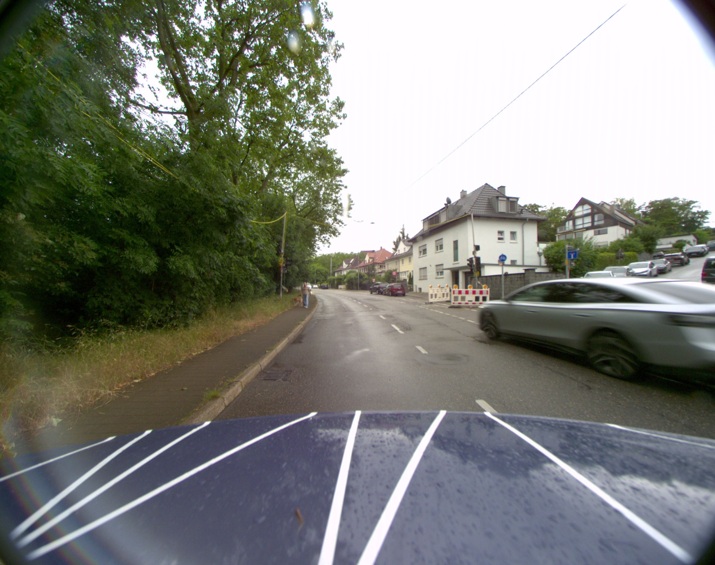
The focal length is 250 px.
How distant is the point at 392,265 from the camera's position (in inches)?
2394

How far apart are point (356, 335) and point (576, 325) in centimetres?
544

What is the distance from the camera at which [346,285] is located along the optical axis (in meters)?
72.5

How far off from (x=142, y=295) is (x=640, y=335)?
32.1 feet

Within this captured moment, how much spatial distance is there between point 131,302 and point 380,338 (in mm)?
6394

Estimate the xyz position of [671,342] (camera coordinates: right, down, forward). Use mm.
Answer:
(3721, 683, 2994)

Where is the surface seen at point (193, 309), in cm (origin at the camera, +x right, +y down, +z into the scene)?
(-519, 75, 787)

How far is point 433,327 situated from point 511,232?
20856 millimetres

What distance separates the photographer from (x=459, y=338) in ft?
24.1

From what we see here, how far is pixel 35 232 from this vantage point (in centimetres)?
383

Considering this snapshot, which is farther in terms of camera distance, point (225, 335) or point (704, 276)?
point (704, 276)

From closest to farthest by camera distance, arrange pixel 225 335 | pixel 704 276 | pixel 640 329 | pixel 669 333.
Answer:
1. pixel 669 333
2. pixel 640 329
3. pixel 225 335
4. pixel 704 276

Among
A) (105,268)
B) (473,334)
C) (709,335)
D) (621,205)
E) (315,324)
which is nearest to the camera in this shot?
(709,335)

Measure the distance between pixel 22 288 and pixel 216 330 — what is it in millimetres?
3343

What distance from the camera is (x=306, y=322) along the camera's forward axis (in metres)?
10.2

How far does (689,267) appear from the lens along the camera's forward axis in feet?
92.9

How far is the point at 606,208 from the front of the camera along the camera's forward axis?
179 feet

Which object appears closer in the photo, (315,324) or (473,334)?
(473,334)

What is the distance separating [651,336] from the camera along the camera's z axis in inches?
126

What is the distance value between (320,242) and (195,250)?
24470 millimetres

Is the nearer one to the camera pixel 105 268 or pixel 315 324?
pixel 105 268

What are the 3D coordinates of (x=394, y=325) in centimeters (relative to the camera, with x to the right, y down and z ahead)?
(137, 156, 981)

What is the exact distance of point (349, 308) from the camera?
16.7m
